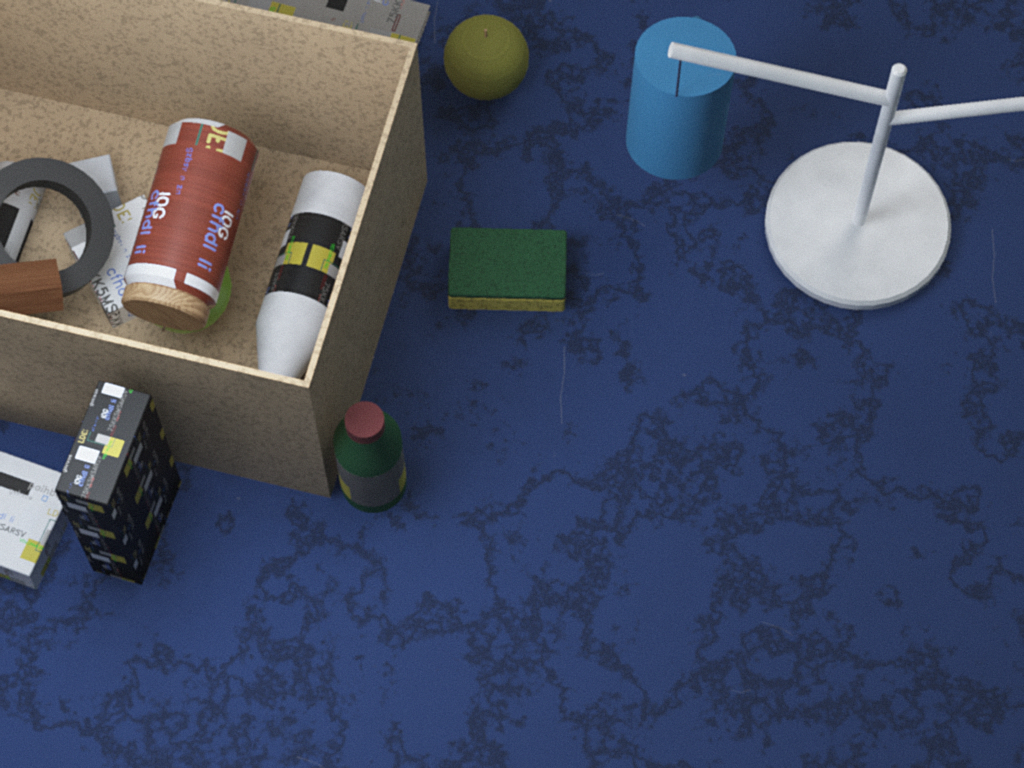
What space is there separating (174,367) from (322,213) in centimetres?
25.9

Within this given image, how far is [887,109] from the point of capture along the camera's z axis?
187.6 cm

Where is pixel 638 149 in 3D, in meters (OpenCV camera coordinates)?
(0.102, -0.189, 1.971)

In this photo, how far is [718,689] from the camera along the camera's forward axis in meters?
1.903

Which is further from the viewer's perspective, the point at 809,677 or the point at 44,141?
the point at 44,141

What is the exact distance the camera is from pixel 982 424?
6.539ft

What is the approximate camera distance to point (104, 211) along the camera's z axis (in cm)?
197.8

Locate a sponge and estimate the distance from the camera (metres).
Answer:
(507, 269), 2.020 metres

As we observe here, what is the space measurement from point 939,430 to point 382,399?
1.496 feet

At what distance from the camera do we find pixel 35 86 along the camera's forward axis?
2102 mm

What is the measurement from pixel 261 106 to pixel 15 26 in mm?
212

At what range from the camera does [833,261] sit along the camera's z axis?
2038mm

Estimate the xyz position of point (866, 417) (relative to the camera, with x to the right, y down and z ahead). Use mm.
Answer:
(290, 27, 1996)

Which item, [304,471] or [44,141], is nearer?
[304,471]

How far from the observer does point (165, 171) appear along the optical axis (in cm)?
189.3

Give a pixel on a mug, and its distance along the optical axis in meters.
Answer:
(687, 117), 1.910 meters

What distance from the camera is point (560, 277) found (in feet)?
6.616

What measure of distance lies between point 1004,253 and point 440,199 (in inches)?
18.84
